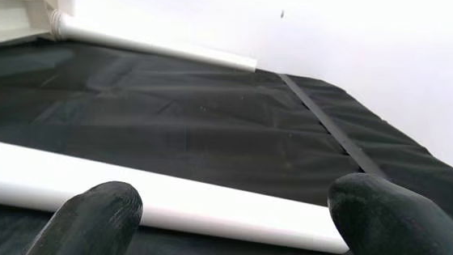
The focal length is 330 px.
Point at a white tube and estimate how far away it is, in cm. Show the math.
Position in the image: (66, 27)
Endpoints: (51, 23), (238, 69)
Span in the image = sqrt((238 - 51)^2 + (69 - 23)^2) = 193 px
True span: about 34.0 cm
Depth = focal length * true span / span in the image = 330 * 34.0 / 193 = 58.1 cm
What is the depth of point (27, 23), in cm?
50.0
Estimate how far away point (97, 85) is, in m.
0.370
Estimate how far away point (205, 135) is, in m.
0.293
